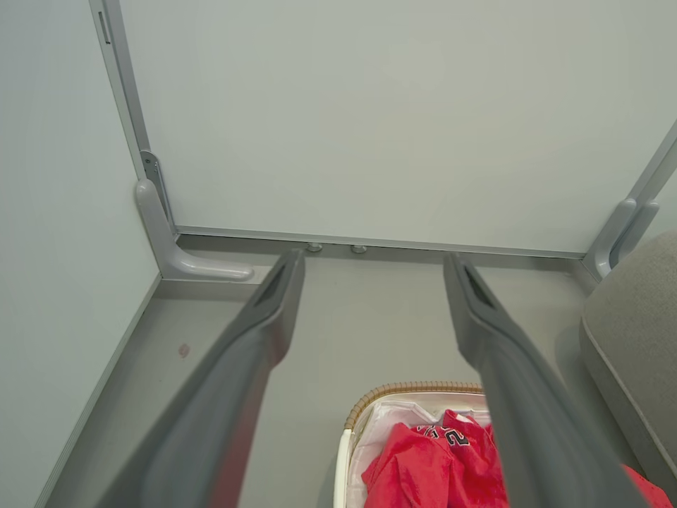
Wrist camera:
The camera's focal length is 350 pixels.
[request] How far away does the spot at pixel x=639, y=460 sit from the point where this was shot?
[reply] 45.2 centimetres
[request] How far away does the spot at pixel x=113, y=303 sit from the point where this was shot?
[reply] 48.1 centimetres
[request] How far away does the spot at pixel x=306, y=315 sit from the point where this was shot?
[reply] 67.3 centimetres
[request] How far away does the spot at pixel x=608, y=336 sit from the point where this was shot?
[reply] 50.4 centimetres
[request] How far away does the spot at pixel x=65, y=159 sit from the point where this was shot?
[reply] 36.7 centimetres
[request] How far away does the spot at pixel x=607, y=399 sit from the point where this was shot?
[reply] 51.7 centimetres
